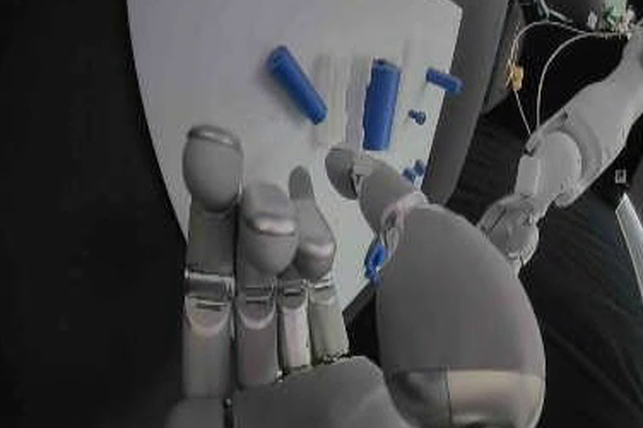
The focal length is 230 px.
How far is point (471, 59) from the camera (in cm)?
37.7
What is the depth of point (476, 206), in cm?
138.7
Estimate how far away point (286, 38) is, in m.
0.122
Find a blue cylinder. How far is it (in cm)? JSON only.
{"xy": [283, 64], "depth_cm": 11.8}
